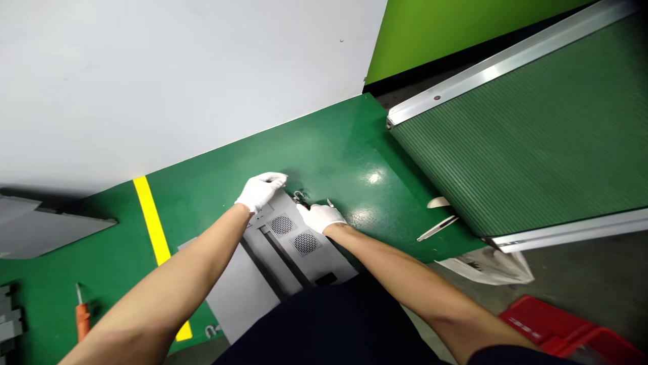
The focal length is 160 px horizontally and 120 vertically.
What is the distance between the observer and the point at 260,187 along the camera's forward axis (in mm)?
351

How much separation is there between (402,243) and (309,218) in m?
0.298

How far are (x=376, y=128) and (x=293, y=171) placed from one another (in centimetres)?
34.3

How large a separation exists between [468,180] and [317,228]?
0.383 metres

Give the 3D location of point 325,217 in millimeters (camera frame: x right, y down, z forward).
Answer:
(4, 116, 400)

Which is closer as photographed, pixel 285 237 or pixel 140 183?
pixel 285 237

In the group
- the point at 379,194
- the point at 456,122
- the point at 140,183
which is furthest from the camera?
the point at 140,183

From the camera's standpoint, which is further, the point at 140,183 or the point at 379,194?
the point at 140,183

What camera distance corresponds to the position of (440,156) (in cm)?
41.1

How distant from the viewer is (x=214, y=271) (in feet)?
0.801

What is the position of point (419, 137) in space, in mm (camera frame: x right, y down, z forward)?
(237, -148, 424)

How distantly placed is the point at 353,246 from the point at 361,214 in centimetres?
18.2

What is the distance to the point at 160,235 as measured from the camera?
525mm

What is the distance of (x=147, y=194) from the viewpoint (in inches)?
22.20

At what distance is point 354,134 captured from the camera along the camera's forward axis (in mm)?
574

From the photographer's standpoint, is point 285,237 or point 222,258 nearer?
point 222,258

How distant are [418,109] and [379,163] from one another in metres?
0.208

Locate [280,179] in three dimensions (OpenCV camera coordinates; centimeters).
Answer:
(-11.1, -1.1, 40.2)

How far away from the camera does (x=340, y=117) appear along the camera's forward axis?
583mm

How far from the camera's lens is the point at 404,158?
540 millimetres

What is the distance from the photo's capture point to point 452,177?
15.90 inches

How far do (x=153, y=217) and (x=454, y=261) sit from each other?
112.8 cm

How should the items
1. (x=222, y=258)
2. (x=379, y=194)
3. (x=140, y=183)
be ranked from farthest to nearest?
(x=140, y=183)
(x=379, y=194)
(x=222, y=258)
